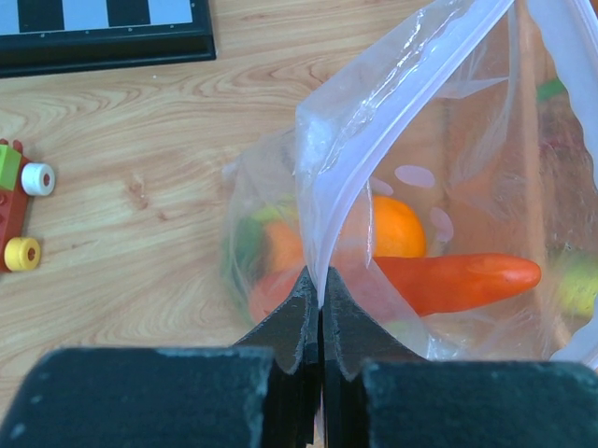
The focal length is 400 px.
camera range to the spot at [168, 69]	399 millimetres
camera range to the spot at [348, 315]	97 millimetres
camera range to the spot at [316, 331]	94 millimetres
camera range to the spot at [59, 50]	365 millimetres
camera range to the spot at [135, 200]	368 millimetres
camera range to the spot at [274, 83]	404 millimetres
